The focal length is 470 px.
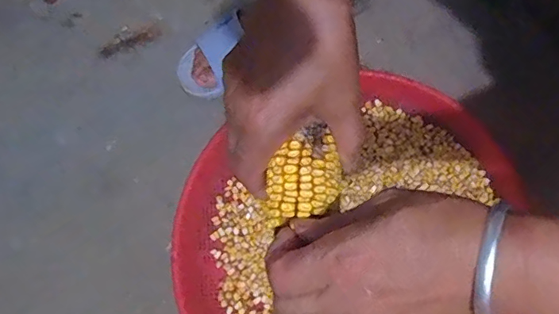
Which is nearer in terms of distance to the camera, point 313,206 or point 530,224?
point 530,224

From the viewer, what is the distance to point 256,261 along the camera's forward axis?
0.677 m

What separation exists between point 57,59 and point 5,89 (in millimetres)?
83

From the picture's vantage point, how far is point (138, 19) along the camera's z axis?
31.59 inches

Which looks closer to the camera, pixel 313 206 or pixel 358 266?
pixel 358 266

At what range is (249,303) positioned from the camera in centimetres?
66.7

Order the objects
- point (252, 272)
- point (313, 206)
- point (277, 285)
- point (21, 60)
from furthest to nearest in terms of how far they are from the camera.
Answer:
point (21, 60)
point (252, 272)
point (313, 206)
point (277, 285)

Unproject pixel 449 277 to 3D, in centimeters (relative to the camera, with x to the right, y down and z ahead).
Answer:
(8.4, 5.9, 23.0)

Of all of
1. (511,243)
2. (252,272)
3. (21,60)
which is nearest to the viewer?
(511,243)

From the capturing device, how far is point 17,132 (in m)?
0.751

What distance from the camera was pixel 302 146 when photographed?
0.300 meters

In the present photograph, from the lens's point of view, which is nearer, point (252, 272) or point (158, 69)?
point (252, 272)

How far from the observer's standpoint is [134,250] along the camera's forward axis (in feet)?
2.378

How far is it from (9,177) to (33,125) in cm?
8.1

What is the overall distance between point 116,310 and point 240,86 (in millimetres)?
524

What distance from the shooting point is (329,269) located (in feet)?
0.802

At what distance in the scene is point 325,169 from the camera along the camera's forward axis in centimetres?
30.1

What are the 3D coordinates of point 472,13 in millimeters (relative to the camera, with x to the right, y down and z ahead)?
(317, -235, 728)

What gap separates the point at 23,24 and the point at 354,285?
2.514ft

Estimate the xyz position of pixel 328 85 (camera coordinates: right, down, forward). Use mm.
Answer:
(29, -42, 270)

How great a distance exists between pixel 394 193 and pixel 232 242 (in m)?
0.458

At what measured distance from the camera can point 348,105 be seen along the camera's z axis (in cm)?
28.4

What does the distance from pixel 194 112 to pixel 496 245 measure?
0.600 metres
